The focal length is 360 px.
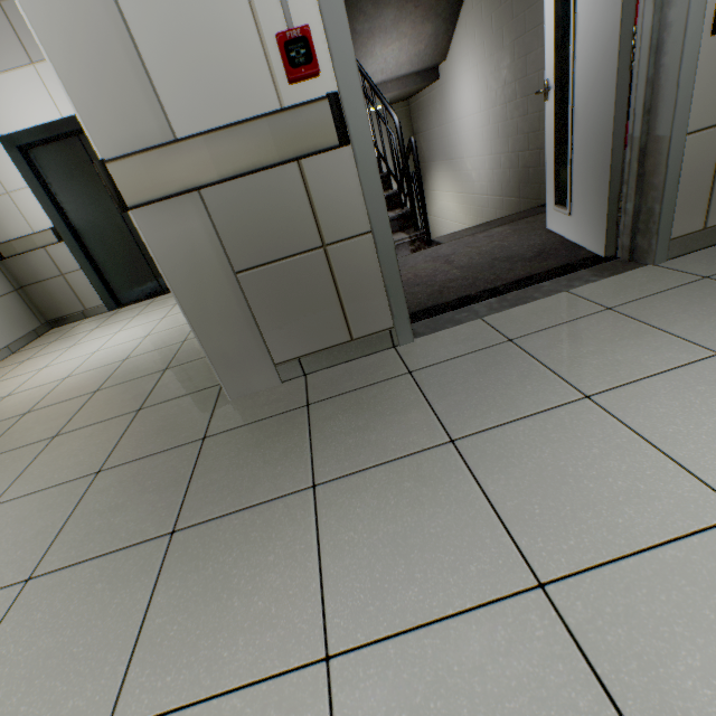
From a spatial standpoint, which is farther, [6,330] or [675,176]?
[6,330]

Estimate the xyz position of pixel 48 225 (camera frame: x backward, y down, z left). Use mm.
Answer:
(-4387, -1624, 3790)

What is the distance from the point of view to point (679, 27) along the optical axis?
1505 millimetres

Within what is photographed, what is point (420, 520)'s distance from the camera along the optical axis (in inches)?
39.9

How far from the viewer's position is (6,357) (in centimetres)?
411

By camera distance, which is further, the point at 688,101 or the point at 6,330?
the point at 6,330

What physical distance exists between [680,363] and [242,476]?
1656mm

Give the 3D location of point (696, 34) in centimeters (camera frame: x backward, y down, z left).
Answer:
(-150, -136, -142)

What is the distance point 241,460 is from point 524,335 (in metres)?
1.39

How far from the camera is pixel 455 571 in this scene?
874 millimetres

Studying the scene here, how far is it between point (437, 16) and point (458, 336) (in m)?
4.66

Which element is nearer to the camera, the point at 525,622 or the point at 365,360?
the point at 525,622

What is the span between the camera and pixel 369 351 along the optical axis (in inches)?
75.5

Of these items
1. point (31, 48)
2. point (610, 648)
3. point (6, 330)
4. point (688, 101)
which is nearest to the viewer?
point (610, 648)

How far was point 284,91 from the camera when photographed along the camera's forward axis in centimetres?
138

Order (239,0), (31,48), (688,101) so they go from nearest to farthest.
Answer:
(239,0) < (688,101) < (31,48)

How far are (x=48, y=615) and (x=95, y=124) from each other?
5.36 feet

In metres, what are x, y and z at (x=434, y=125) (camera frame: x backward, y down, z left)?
(-5.98, -3.88, -1.28)

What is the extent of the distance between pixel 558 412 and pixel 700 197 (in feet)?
5.33

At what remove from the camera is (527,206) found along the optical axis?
4.21 m

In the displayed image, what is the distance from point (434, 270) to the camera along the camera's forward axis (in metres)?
2.86

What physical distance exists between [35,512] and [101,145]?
1504 millimetres

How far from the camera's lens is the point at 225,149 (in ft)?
4.55
